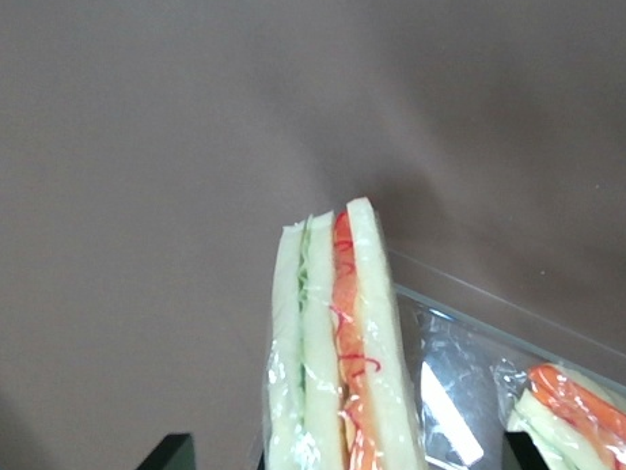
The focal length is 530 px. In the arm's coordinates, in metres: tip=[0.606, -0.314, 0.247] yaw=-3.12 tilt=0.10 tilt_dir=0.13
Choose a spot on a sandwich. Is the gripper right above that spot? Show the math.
Sandwich: at (341, 391)
Where the gripper would land: (369, 392)
Error right in the image ≈ -0.011 m
Error up in the image ≈ -0.001 m
Image right, in the arm's axes = (cos(yaw), sin(yaw)) = (cos(-3.12), sin(-3.12)) = (-1.000, -0.022)
Image up, in the arm's axes = (-sin(yaw), cos(yaw)) = (0.022, -1.000)
Move = error right × image right + error up × image up = -0.011 × (-1.000, -0.022) + (-0.001) × (0.022, -1.000) = (0.011, 0.001) m
Target = tip + move = (0.606, -0.314) + (0.011, 0.001) = (0.617, -0.313) m
Length of the move = √(0.011² + 0.001²) = 0.011 m
Lined up (within 0.02 m)? 0.011 < 0.02, so yes
